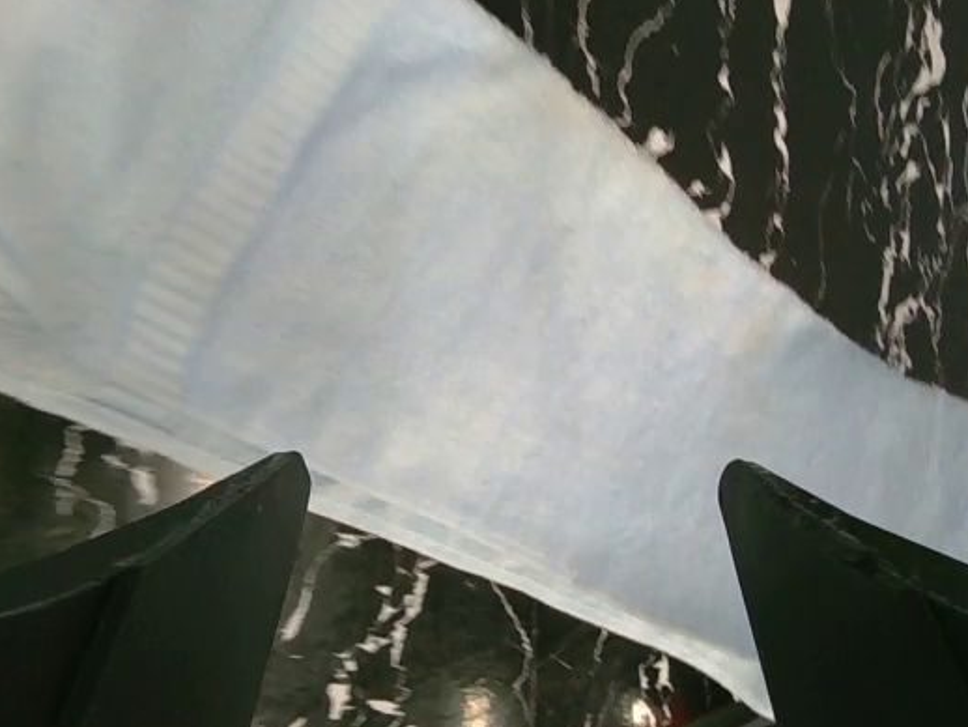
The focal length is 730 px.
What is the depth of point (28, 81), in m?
0.179
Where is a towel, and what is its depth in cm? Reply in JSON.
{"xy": [260, 199], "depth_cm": 21.4}
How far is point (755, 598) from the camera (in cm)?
13.0
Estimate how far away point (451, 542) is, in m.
0.275
